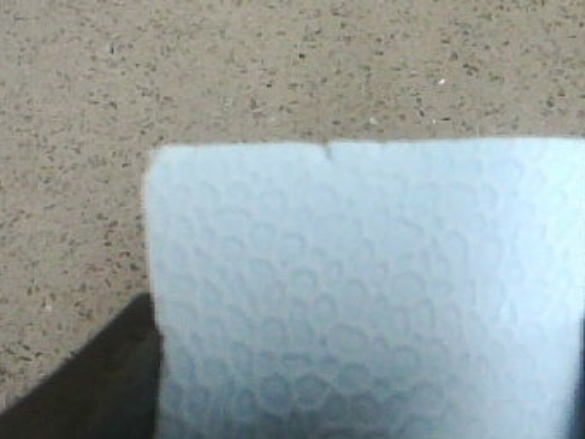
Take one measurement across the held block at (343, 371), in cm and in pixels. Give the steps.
Real span ~ 5.1 cm
Edges: (160, 371), (582, 371)
Span in pixels = 582 - 160 = 422 px
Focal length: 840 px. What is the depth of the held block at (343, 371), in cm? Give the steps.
Depth = focal length * real span / span in pixels = 840 * 5.1 / 422 = 10.2 cm
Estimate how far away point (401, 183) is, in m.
0.101
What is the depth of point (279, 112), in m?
0.293
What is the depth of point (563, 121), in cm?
27.7
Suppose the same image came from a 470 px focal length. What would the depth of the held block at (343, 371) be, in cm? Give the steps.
Depth = focal length * real span / span in pixels = 470 * 5.1 / 422 = 5.7 cm
